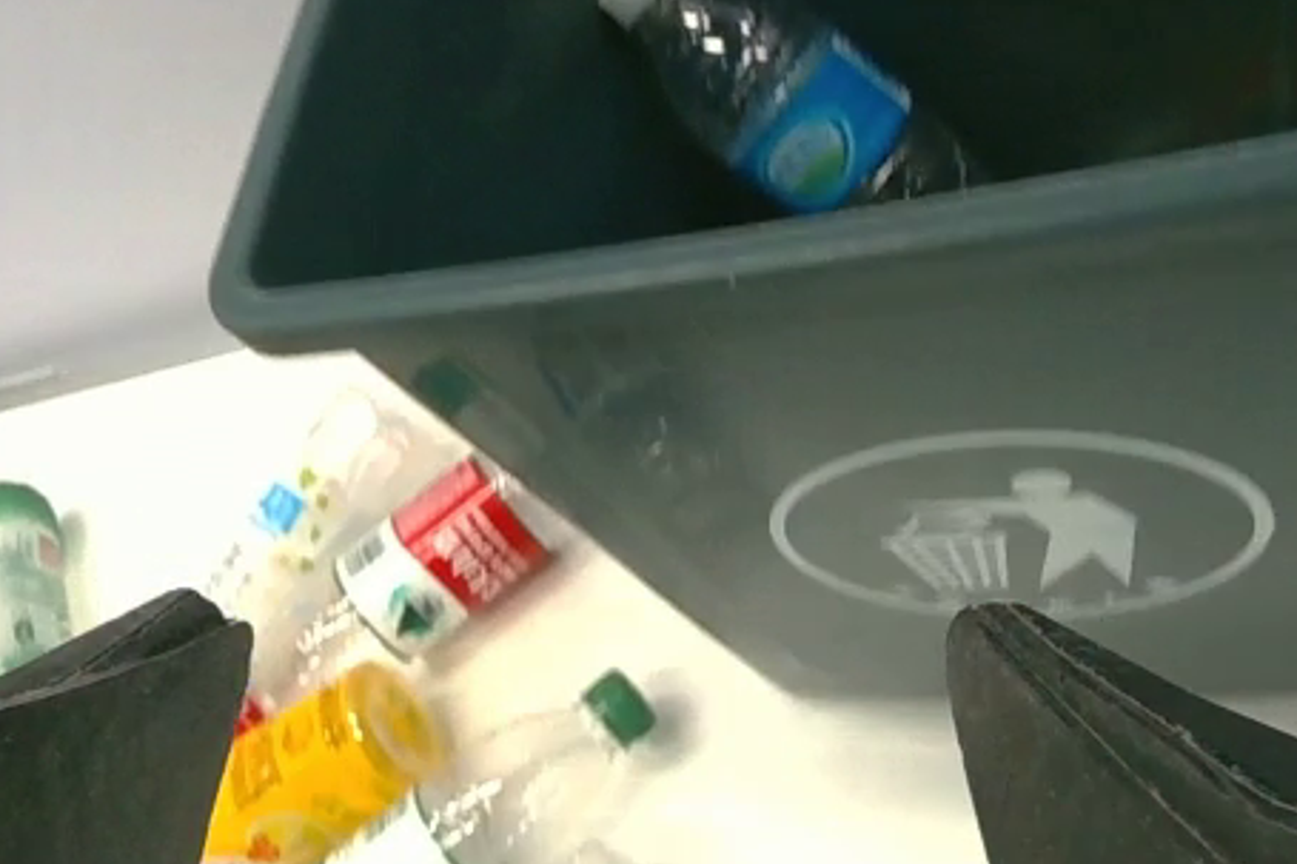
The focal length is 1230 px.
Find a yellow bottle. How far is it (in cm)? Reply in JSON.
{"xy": [323, 768], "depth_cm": 54.8}
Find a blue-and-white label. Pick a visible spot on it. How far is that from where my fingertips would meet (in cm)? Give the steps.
Where the fingertips would meet: at (591, 607), depth ≈ 14.9 cm
Blue-and-white label: at (819, 146), depth ≈ 46.7 cm
Ahead = object depth - fingertip depth = 46.7 - 14.9 = 31.8 cm
Right of the fingertips ≈ 8.1 cm
Down from the fingertips ≈ -13.6 cm
Distance = sqrt(ahead^2 + right^2 + down^2) = sqrt(31.8^2 + 8.1^2 + (-13.6)^2) = 35.5 cm
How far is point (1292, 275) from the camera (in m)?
0.22
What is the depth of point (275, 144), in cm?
30.5
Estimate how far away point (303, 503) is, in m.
0.64
